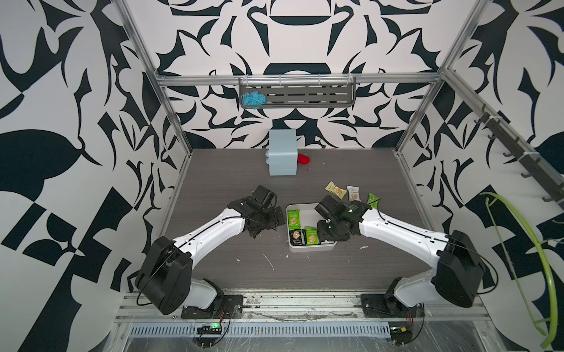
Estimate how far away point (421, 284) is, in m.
0.539
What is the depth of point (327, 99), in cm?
95.3
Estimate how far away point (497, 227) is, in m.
0.685
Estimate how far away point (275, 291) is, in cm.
80.0
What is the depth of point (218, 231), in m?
0.523
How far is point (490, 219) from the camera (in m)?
0.702
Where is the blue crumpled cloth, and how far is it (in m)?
(254, 99), 0.925 m
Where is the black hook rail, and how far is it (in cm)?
(515, 147), 60.2 cm
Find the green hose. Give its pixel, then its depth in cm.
(536, 321), 54.8 cm
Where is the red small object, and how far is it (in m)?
(303, 159), 1.175 m
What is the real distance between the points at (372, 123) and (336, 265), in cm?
72.2
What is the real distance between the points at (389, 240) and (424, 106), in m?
0.795
